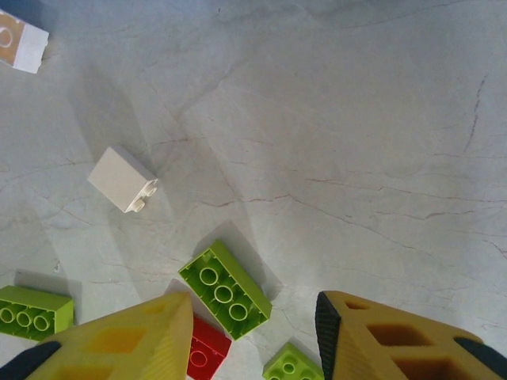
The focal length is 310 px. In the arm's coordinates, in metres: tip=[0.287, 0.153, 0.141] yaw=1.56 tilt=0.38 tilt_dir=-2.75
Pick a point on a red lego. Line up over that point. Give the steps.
Red lego: at (210, 343)
Where the gripper would land: (282, 219)
Offset right in the image: about -0.051 m
Offset up in the image: about -0.089 m
Image right, in the arm's axes = (cos(yaw), sin(yaw)) = (cos(1.56), sin(1.56)) = (0.011, 1.000)
Image up, in the arm's axes = (-sin(yaw), cos(yaw)) = (-1.000, 0.011)
Move = offset right * image right + offset up * image up = -0.051 * (0.011, 1.000) + (-0.089) * (-1.000, 0.011) = (0.088, -0.052) m
Target = tip + move = (0.287, 0.153) + (0.088, -0.052) = (0.375, 0.101) m
Length of the move = sqrt(0.088^2 + (-0.052)^2) = 0.102 m
Lined up to begin with (within 0.02 m)? 0.102 >= 0.02, so no
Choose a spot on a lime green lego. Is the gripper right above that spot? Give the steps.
Lime green lego: at (214, 275)
Where the gripper would land: (282, 219)
Offset right in the image: about -0.049 m
Offset up in the image: about -0.039 m
Image right, in the arm's axes = (cos(yaw), sin(yaw)) = (cos(1.56), sin(1.56)) = (0.011, 1.000)
Image up, in the arm's axes = (-sin(yaw), cos(yaw)) = (-1.000, 0.011)
Move = offset right * image right + offset up * image up = -0.049 * (0.011, 1.000) + (-0.039) * (-1.000, 0.011) = (0.038, -0.049) m
Target = tip + move = (0.287, 0.153) + (0.038, -0.049) = (0.325, 0.104) m
Length of the move = sqrt(0.038^2 + (-0.049)^2) = 0.062 m
Lined up (within 0.02 m)? 0.062 >= 0.02, so no
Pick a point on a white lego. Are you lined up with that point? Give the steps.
White lego: at (119, 176)
Where the gripper would land: (282, 219)
Offset right in the image: about -0.114 m
Offset up in the image: about 0.033 m
Image right, in the arm's axes = (cos(yaw), sin(yaw)) = (cos(1.56), sin(1.56)) = (0.011, 1.000)
Image up, in the arm's axes = (-sin(yaw), cos(yaw)) = (-1.000, 0.011)
Move = offset right * image right + offset up * image up = -0.114 * (0.011, 1.000) + 0.033 * (-1.000, 0.011) = (-0.034, -0.114) m
Target = tip + move = (0.287, 0.153) + (-0.034, -0.114) = (0.253, 0.039) m
Length of the move = sqrt((-0.034)^2 + (-0.114)^2) = 0.119 m
Lined up (within 0.02 m)? 0.119 >= 0.02, so no
